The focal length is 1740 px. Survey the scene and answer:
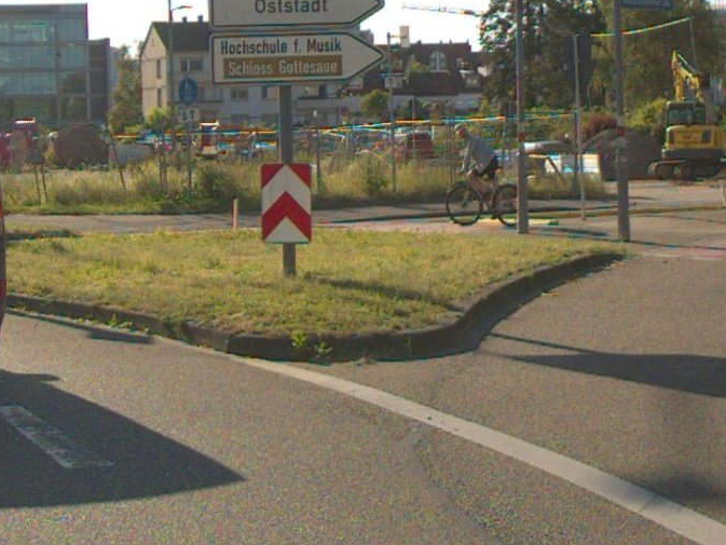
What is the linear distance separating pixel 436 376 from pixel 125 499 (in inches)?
170

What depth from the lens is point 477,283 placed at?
641 inches

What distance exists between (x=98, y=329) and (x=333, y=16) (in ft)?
14.6

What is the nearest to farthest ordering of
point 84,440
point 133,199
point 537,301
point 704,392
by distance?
point 84,440, point 704,392, point 537,301, point 133,199

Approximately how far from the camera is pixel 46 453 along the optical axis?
8.46 metres

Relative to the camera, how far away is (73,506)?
7.23m

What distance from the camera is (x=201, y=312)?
1420cm

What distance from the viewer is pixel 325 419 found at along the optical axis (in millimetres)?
9441

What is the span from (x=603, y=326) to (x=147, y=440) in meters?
5.98

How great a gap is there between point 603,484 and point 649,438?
4.01ft

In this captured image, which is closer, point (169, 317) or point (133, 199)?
point (169, 317)

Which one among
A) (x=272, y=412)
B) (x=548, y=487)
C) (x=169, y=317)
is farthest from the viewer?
(x=169, y=317)

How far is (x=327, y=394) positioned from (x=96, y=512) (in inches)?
132

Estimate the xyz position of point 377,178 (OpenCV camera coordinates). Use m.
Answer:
(0.30, -1.98, 38.61)

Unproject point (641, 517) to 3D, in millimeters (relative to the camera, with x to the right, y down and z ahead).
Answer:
(1116, 934, 7134)

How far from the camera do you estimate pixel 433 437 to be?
907 cm

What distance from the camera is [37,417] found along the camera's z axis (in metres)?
9.55

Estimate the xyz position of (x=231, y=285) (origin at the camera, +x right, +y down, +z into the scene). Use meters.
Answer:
(-1.28, 0.11, 16.89)

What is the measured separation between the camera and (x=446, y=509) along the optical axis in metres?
7.20

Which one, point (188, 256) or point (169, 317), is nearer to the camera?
point (169, 317)

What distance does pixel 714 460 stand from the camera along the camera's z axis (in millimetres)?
8296

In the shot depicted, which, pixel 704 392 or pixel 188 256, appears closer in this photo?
pixel 704 392

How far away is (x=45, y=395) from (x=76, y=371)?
1.17 metres
